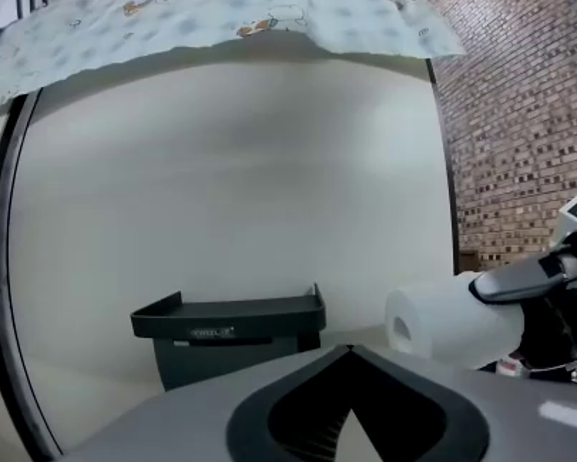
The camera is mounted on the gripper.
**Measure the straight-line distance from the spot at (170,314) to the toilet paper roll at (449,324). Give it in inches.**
Estimated: 10.0 in.

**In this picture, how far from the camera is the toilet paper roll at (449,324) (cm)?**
The camera is 11.8 cm from the toilet paper roll at (449,324).

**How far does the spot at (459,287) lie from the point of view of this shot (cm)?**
It's 13.7 cm away.

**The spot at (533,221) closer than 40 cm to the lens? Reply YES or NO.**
NO

